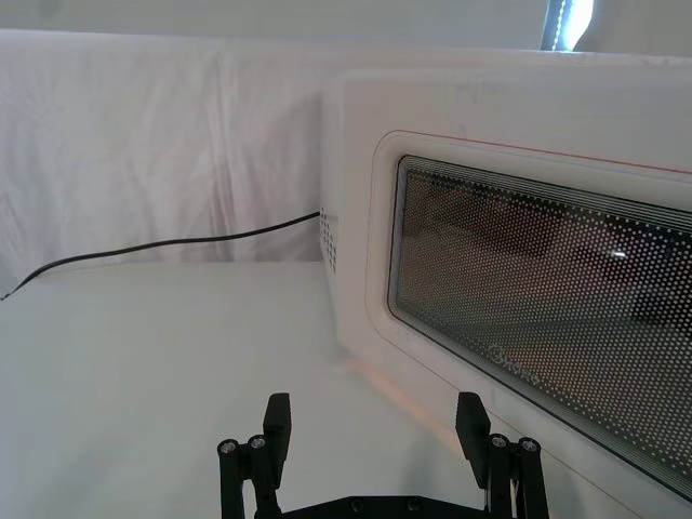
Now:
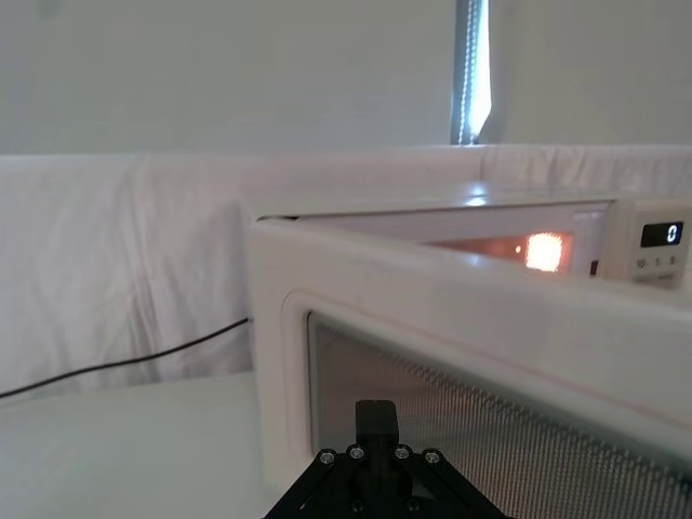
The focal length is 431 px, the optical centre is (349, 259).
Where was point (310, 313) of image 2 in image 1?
[404, 156]
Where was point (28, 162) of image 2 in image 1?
[126, 39]
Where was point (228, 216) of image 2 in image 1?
[308, 108]
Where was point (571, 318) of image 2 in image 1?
out of view
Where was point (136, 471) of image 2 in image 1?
[218, 323]
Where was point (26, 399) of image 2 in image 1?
[120, 263]
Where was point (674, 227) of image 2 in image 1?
out of view
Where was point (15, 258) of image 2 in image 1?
[113, 134]
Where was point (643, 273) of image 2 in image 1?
out of view
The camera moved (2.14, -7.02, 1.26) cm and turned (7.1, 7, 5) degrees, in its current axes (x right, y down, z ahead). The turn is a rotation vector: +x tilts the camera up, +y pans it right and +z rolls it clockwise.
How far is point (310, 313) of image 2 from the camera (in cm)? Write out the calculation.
Match in image 1: (404, 156)
Lens distortion: small
Corrected for the turn = (404, 156) rotated by (-7.1, -7, -5) degrees = (344, 210)
Disparity in y = 210 - 313 = -103 px
Pixels from centre = 210 - 259 = -49 px
Depth = (focal length * move down - pixels from centre * move ahead) / disparity = (431 * (-7.02) - (-49) * 1.26) / (-103) = (-3025.62 - (-61.74)) / (-103) = -2963.88 / (-103) = 28.8 cm
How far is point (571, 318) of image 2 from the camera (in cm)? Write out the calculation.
Match in image 1: out of view, so can't triangulate
Depth: about 16.1 cm
